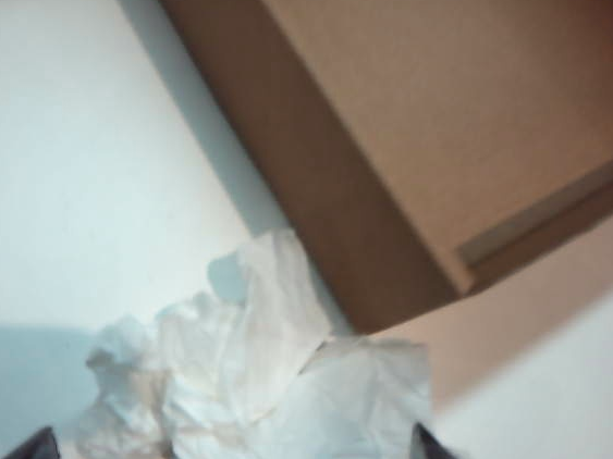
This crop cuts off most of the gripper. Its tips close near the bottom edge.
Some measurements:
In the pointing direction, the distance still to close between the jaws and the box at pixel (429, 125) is 0.119 metres.
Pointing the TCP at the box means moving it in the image up.
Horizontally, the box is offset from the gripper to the right.
